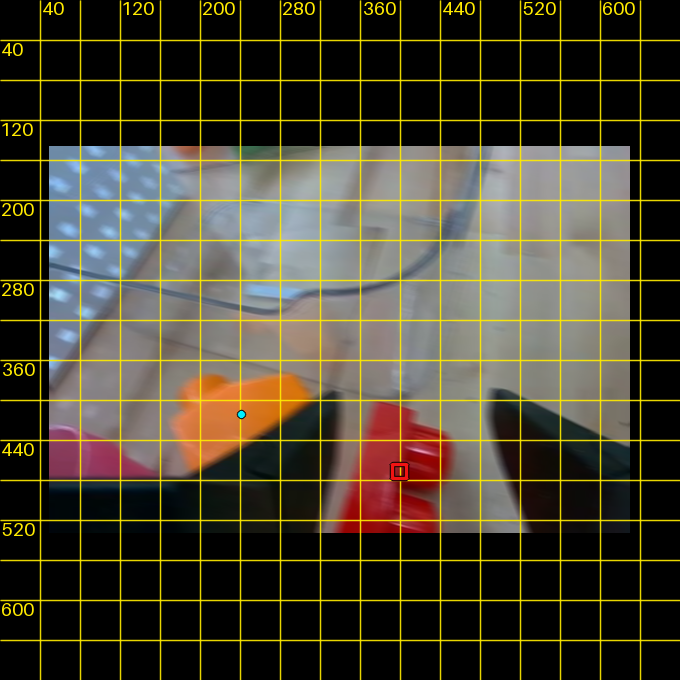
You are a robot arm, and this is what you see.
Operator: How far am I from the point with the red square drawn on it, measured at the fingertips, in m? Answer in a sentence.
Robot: Around 0.049 m to the point with the red square drawn on it.
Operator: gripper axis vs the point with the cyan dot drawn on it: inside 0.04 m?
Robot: No
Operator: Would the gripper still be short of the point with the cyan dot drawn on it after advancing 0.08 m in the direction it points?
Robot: No
